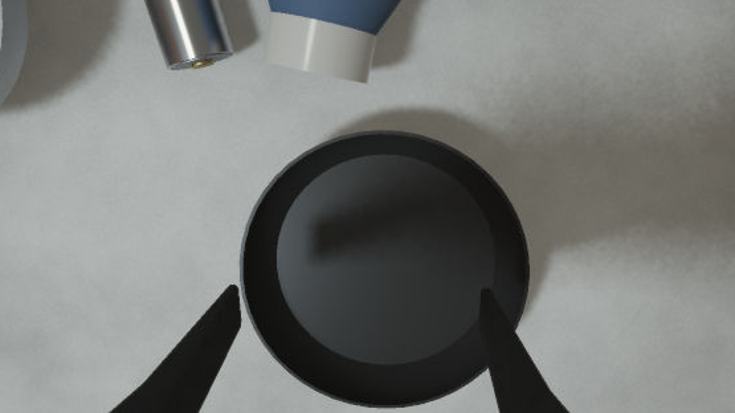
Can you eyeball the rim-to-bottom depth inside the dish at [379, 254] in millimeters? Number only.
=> 15
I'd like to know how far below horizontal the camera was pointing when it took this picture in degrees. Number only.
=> 79
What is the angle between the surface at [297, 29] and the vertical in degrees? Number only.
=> 72
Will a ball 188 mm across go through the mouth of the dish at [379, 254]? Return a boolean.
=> false
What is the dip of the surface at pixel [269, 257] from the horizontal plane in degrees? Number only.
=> 54
